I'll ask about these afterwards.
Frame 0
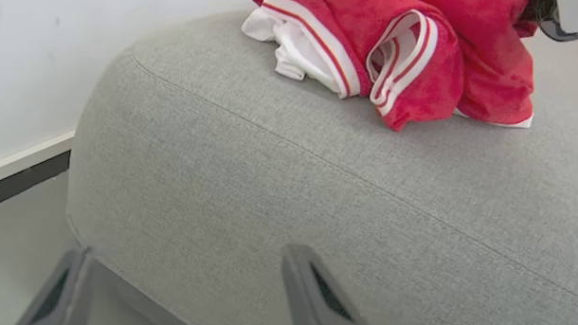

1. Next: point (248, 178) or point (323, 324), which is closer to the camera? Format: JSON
{"result": "point (323, 324)"}
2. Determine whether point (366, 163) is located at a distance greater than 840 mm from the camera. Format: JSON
{"result": false}
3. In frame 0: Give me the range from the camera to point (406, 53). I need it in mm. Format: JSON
{"result_mm": 384}
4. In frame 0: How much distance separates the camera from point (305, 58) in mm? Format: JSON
{"result_mm": 417}
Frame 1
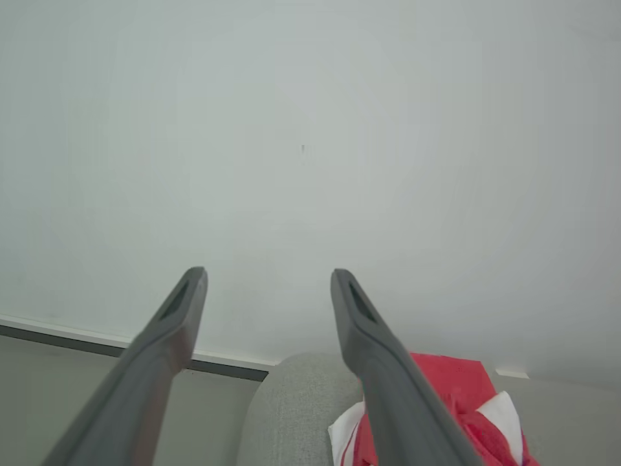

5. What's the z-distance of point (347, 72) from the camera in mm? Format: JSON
{"result_mm": 517}
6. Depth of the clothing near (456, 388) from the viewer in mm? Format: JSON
{"result_mm": 339}
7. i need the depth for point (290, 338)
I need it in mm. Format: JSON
{"result_mm": 732}
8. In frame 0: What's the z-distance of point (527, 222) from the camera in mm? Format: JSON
{"result_mm": 366}
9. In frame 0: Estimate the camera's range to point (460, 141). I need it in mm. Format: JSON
{"result_mm": 412}
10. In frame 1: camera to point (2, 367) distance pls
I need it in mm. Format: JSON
{"result_mm": 637}
